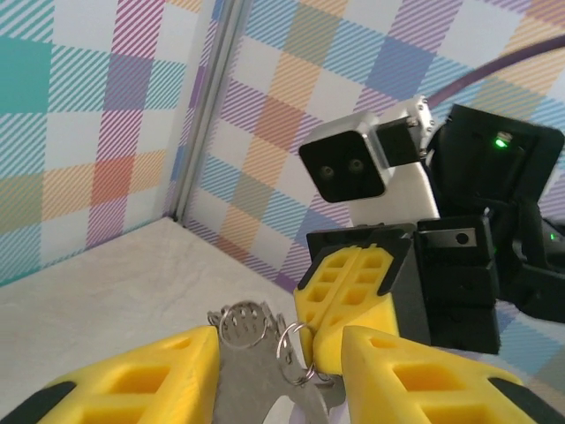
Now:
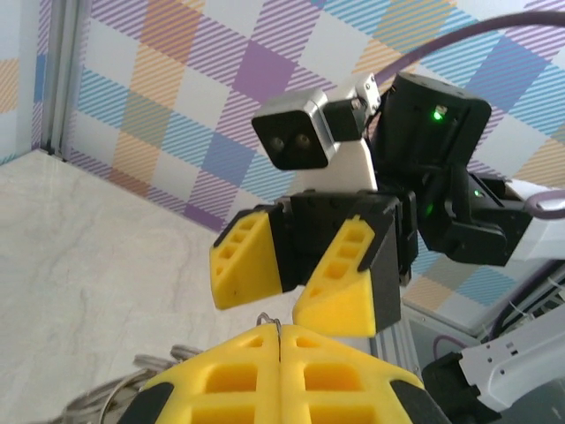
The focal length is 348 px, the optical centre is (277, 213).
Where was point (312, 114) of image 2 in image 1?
moved
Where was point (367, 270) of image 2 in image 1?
moved
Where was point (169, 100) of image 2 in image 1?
[272, 180]
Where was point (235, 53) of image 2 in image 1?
hidden
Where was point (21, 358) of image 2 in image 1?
hidden
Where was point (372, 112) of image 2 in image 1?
moved
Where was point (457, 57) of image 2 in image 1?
hidden
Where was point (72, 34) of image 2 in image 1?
[205, 130]
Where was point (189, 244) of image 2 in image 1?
[277, 308]
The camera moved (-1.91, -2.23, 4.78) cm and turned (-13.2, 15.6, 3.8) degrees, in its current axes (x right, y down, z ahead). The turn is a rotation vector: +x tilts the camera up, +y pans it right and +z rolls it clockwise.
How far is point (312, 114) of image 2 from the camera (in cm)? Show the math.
In image 1: it moved, so can't triangulate
Depth by eye: about 18.1 cm
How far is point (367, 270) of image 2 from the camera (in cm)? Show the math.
In image 1: it moved, so can't triangulate
Depth by eye: about 15.2 cm
